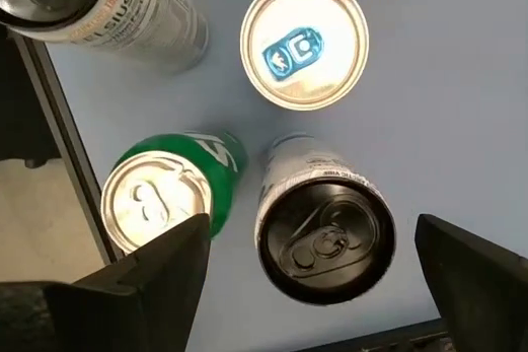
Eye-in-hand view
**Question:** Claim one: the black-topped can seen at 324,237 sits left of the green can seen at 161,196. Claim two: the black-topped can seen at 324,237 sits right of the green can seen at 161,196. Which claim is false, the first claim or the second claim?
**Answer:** the first claim

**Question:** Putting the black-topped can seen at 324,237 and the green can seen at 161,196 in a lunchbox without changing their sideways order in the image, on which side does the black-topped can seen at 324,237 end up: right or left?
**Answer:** right

